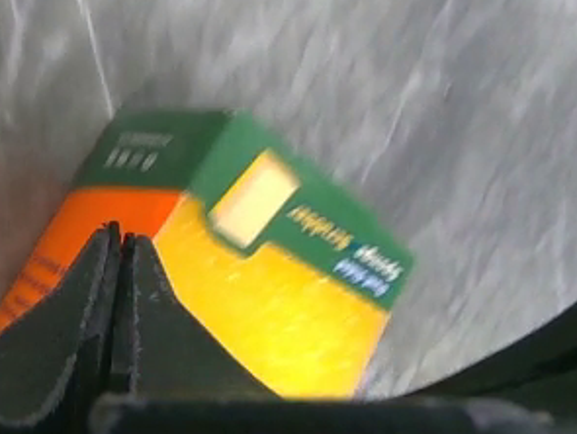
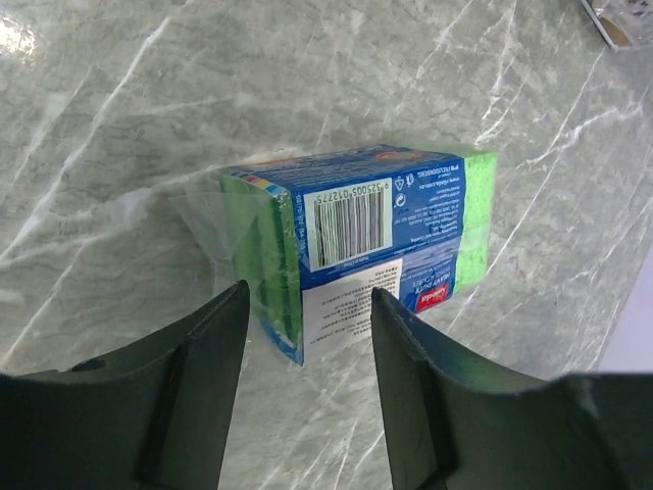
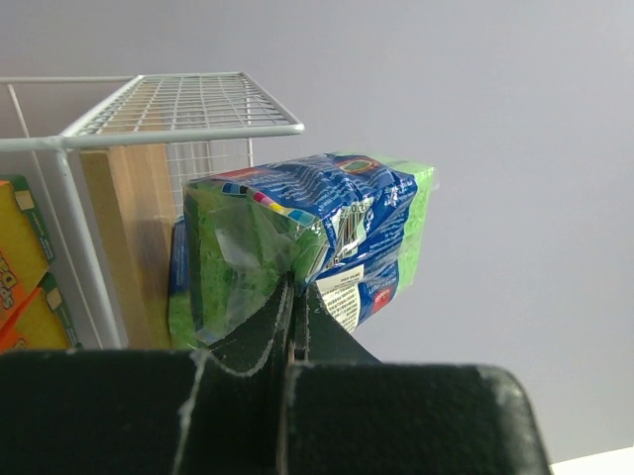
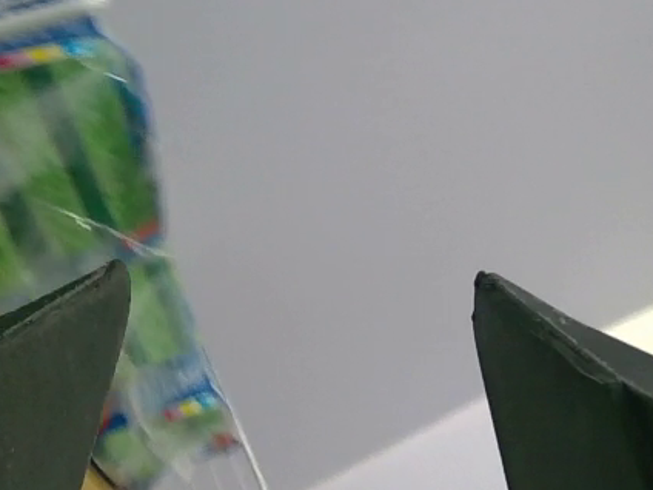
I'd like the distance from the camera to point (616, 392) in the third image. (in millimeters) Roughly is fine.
approx. 635 mm
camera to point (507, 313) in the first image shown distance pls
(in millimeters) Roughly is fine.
approx. 381 mm
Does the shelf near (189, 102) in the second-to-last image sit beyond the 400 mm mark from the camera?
no
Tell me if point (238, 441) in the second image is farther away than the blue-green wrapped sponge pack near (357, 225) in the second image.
yes
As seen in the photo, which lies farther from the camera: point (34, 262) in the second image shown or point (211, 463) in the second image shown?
point (34, 262) in the second image shown
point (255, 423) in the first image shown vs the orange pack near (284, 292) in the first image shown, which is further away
the orange pack near (284, 292) in the first image shown
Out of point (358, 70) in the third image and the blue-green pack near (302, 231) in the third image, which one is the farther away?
point (358, 70) in the third image
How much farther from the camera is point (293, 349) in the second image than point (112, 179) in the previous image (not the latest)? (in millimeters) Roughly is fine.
29 mm
